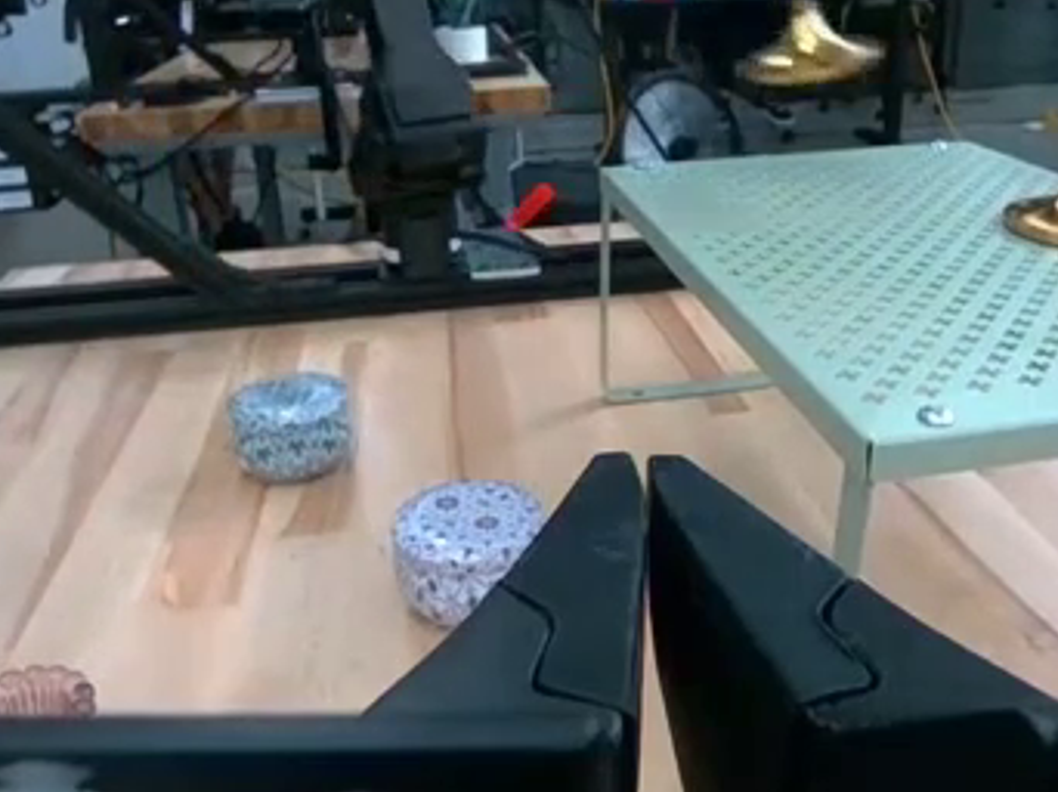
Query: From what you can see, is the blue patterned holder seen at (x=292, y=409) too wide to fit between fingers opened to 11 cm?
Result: Nope
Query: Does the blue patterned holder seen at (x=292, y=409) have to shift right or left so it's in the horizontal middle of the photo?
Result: Right
